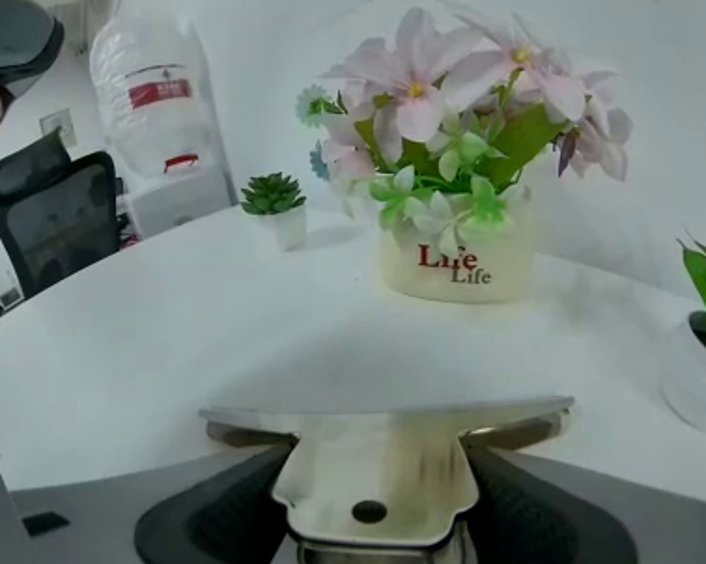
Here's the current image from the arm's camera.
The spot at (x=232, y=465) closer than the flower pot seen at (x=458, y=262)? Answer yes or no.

yes

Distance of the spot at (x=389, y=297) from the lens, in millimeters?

219 millimeters

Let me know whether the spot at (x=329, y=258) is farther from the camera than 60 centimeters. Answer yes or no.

no

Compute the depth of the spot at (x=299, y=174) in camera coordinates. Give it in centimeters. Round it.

57 centimeters

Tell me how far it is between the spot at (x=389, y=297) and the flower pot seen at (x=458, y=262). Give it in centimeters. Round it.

6 centimeters

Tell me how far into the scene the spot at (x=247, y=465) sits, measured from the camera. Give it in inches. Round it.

3 inches

